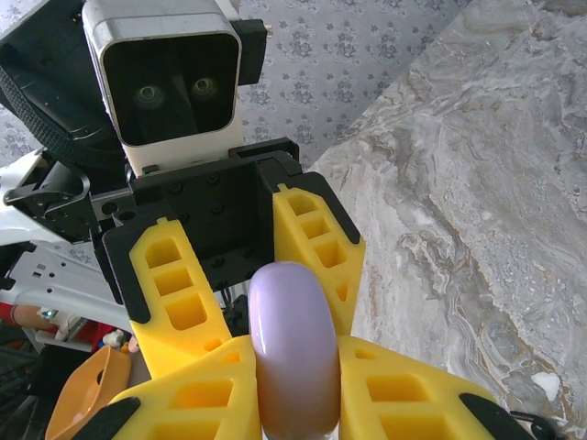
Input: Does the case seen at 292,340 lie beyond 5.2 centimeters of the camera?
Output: Yes.
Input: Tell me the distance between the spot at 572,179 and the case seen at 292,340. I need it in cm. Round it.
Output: Roughly 40 centimeters.
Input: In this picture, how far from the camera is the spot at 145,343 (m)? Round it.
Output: Roughly 0.10 meters.
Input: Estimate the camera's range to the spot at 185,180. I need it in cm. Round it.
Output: Roughly 14 centimeters.
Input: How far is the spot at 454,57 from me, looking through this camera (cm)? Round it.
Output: Roughly 58 centimeters.
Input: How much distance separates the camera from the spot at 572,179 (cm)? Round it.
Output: Roughly 36 centimeters.
